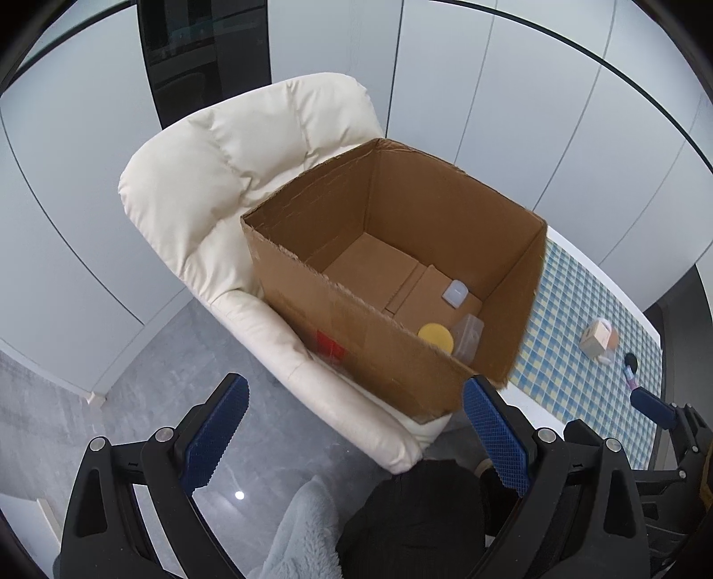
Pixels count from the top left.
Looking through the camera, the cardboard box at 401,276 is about 20 inches away.
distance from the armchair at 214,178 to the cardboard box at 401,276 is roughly 14 inches
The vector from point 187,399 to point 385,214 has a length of 32 inches.
